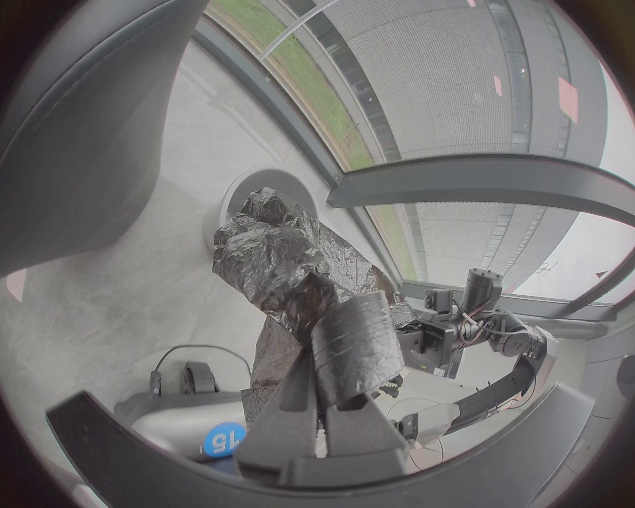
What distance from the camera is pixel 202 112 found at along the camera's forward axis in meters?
0.334

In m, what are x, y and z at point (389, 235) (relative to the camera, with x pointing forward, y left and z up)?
(1.130, -0.499, 0.135)

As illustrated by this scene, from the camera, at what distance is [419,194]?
51.0 cm

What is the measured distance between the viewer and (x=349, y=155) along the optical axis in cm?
66.8

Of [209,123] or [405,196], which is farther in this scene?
[405,196]

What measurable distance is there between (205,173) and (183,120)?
6.56 inches

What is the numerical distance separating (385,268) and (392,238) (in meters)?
0.373

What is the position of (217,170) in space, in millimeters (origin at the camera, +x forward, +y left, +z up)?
(405, 277, 232)

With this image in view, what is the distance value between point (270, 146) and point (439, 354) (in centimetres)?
68.2

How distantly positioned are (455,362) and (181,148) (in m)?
2.274

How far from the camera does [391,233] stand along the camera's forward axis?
109.9cm

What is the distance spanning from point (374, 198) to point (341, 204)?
0.526 ft

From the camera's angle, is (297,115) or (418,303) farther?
(418,303)

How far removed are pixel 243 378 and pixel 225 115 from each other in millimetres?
876

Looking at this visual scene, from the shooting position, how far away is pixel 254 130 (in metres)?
0.464

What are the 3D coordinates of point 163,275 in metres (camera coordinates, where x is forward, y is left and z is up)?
(0.332, 0.376, -0.050)

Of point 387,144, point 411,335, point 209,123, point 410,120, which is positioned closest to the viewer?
point 411,335

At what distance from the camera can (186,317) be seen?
1.236 ft

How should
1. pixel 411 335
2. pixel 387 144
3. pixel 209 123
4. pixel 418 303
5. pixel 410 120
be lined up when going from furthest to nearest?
pixel 418 303, pixel 387 144, pixel 410 120, pixel 209 123, pixel 411 335

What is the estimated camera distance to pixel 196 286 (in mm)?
397

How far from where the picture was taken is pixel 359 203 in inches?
27.00

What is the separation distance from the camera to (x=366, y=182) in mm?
660

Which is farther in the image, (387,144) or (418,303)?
(418,303)
